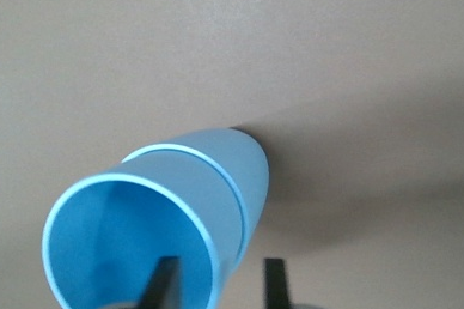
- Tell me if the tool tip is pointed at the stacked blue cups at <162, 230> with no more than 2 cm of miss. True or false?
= False
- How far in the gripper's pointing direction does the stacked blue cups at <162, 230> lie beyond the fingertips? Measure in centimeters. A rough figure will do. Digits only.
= 8
